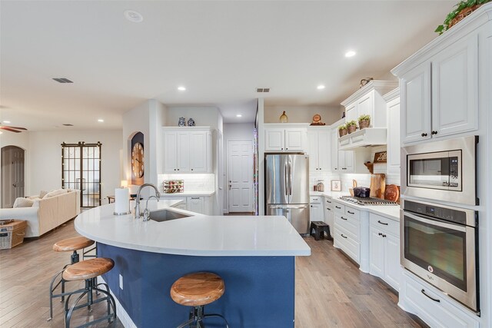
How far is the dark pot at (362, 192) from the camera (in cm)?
375.8
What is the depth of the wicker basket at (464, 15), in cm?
161.5
